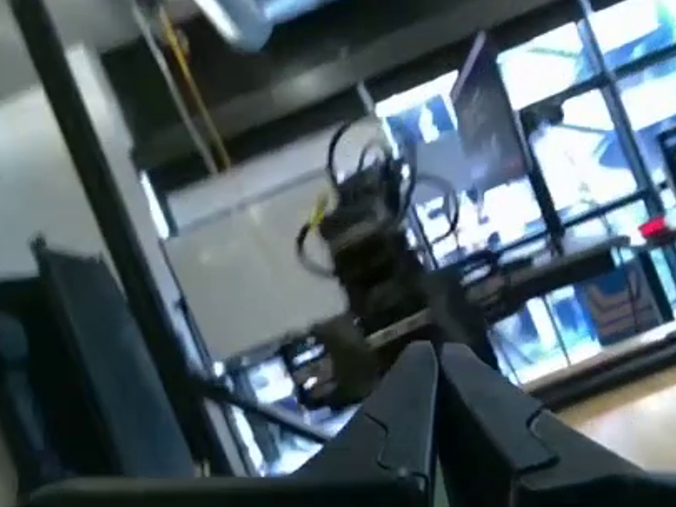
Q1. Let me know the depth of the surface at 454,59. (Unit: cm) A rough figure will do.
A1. The camera is 351 cm from the surface at 454,59.

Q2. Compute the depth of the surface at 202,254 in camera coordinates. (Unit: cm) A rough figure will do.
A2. Maybe 358 cm.

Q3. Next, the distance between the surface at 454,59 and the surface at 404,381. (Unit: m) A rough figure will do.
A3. The distance is about 3.73 m.

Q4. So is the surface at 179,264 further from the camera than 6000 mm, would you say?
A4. No

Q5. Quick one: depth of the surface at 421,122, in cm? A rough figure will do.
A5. 352 cm, roughly.

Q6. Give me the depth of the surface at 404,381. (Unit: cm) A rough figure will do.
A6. 8 cm.

